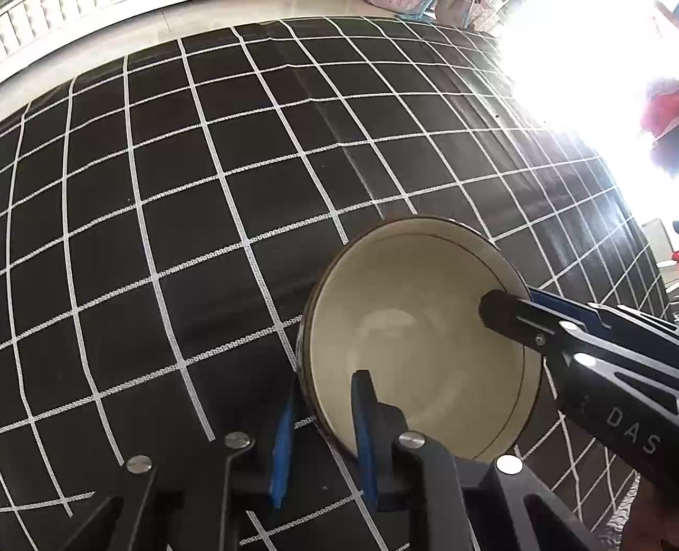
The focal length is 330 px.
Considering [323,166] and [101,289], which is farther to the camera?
[323,166]

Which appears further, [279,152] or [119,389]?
[279,152]

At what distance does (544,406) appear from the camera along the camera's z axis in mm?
176

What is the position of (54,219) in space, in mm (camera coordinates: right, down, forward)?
(-171, -38, 136)

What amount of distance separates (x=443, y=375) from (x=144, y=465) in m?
0.125

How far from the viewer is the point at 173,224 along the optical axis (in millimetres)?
155

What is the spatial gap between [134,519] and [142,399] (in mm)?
96

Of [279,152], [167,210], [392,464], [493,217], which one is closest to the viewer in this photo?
[392,464]

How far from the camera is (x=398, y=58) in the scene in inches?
10.17

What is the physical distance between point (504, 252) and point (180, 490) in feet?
0.738

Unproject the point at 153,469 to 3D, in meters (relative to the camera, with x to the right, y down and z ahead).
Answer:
(-0.045, 0.048, 0.059)

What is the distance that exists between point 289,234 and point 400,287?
0.221 feet

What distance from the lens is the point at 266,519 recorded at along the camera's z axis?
4.66 inches

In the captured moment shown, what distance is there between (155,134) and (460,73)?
0.983ft

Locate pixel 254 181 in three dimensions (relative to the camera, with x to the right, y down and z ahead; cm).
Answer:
(-4.8, -5.4, 17.5)

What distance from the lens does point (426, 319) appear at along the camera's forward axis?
0.143m

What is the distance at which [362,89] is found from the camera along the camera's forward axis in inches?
8.91

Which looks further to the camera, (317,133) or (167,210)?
(317,133)

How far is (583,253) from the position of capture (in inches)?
9.37

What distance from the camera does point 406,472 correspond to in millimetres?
66

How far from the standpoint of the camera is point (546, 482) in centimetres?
15.7

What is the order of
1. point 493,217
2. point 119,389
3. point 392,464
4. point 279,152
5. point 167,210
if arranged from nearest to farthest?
point 392,464, point 119,389, point 167,210, point 279,152, point 493,217
